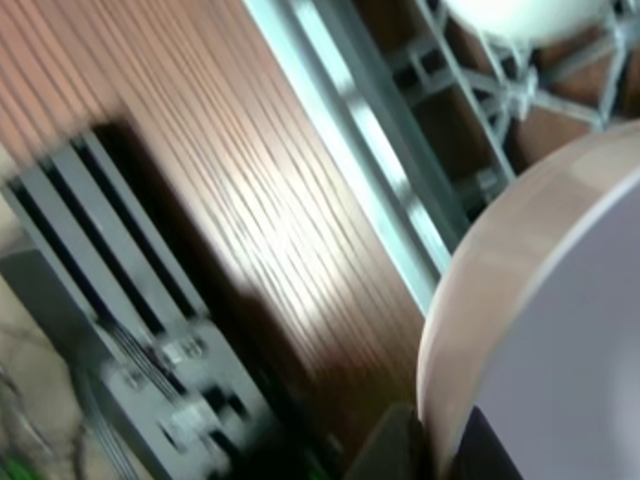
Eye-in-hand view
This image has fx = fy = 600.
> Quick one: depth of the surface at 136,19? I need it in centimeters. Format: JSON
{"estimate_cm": 29.0}
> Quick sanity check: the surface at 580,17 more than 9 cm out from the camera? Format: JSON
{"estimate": true}
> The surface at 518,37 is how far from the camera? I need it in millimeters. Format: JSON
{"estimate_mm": 193}
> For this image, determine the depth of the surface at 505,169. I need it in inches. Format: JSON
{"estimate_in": 9.7}
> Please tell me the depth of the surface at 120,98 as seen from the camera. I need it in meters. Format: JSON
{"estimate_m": 0.303}
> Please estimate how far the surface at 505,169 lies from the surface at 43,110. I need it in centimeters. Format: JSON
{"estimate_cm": 22.5}
